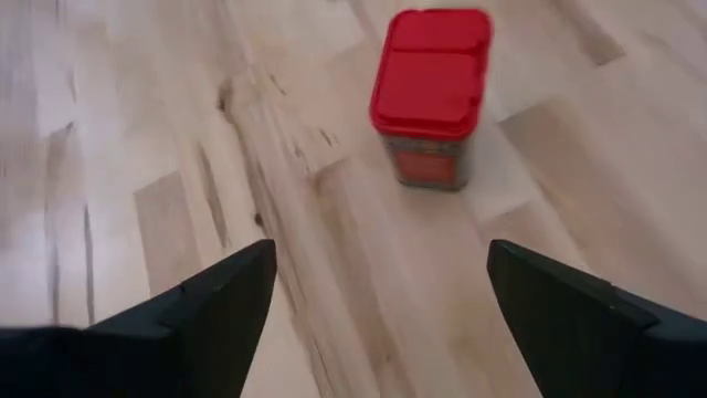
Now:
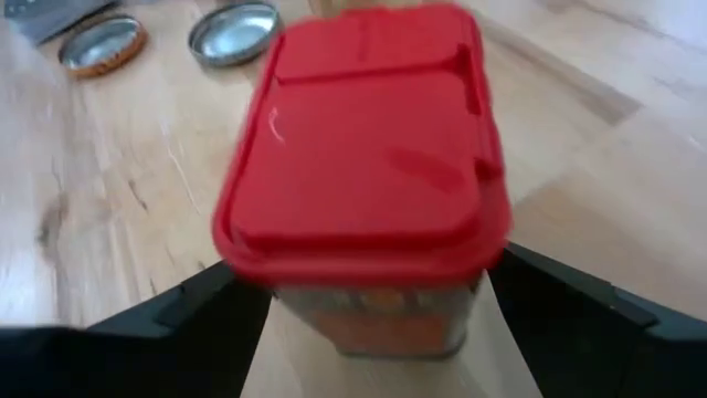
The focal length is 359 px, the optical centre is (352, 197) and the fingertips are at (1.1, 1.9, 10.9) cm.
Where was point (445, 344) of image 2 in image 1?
[455, 180]
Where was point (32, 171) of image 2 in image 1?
[203, 62]
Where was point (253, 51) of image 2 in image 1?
out of view
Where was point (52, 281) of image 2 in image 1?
[234, 134]
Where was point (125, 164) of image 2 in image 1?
[265, 62]
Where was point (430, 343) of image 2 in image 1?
[447, 176]
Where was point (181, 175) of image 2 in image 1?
[304, 74]
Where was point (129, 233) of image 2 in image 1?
[276, 110]
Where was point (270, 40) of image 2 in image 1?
out of view
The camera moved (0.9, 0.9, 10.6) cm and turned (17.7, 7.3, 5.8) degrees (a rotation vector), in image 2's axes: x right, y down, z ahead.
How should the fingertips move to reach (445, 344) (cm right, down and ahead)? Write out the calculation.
Same point in image 1: (455, 180)
Lens distortion: small
Without the rotation = (455, 180) rotated by (-17.7, -7.3, -5.8) degrees = (412, 284)
Disparity in y = 284 - 344 = -60 px
Pixels from centre = 284 - 197 = 87 px
Depth = (focal length · move down - pixels from centre · move ahead) / disparity = (359 · 0.9 - 87 · 10.6) / (-60) = (323.1 - 922.2) / (-60) = -599.1 / (-60) = 10.0 cm
Right of the camera = (x - centre x) · depth / focal length = (445 - 352) · 10.0 / 359 = 2.6 cm
Down from the camera = (y - centre y) · depth / focal length = (344 - 197) · 10.0 / 359 = 4.1 cm
From the fingertips = (right, down, depth) - fingertips = (2.6, 4.1, 10.0) - (1.1, 1.9, 10.9) = (1.5, 2.2, -0.9) cm
Is that point where the fingertips would close? maybe
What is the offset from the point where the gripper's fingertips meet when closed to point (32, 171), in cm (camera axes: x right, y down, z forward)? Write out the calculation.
Same point in image 1: (203, 62)
Lens distortion: small
Without the rotation = (203, 62) rotated by (-17.7, -7.3, -5.8) degrees = (149, 192)
Disparity in x = 149 - 32 = 117 px
Pixels from centre = 149 - 352 = -203 px
Depth = (focal length · move right - pixels from centre · move ahead) / disparity = (359 · 0.9 - (-203) · 10.6) / 117 = (323.1 - (-2151.8)) / 117 = 2474.9 / 117 = 21.2 cm
Right of the camera ≈ -19.1 cm
Down from the camera ≈ -1.5 cm
From the fingertips = (right, down, depth) - fingertips = (-19.1, -1.5, 21.2) - (1.1, 1.9, 10.9) = (-20.2, -3.4, 10.3) cm
Is that point where the fingertips would close? no
